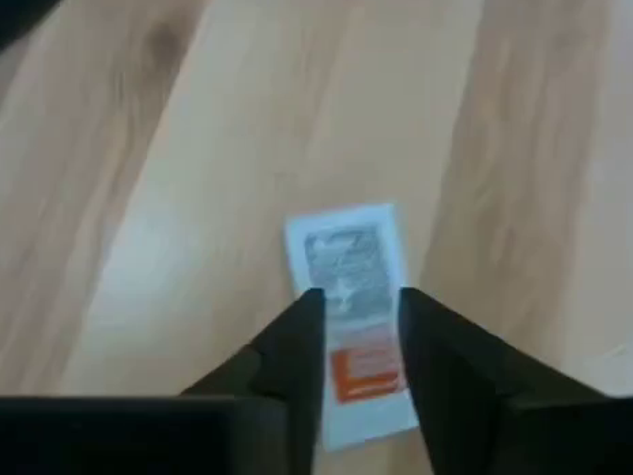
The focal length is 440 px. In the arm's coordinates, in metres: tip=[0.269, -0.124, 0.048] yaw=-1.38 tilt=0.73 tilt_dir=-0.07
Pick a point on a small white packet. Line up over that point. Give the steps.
Small white packet: pixel (341, 242)
Going straight down, the gripper lands at: (343, 323)
Offset right in the image ≈ -0.002 m
Offset up in the image ≈ 0.024 m
Image right, in the arm's axes = (cos(yaw), sin(yaw)) = (cos(-1.38), sin(-1.38)) = (0.190, -0.982)
Image up, in the arm's axes = (-sin(yaw), cos(yaw)) = (0.982, 0.190)
Move = offset right · image right + offset up · image up = -0.002 · (0.190, -0.982) + 0.024 · (0.982, 0.190) = (0.023, 0.007) m
Goal = tip + move = (0.269, -0.124) + (0.023, 0.007) = (0.292, -0.117) m
Distance to move = √(0.023² + 0.007²) = 0.024 m
Already lined up (within 0.02 m)? 0.024 ≥ 0.02, so no
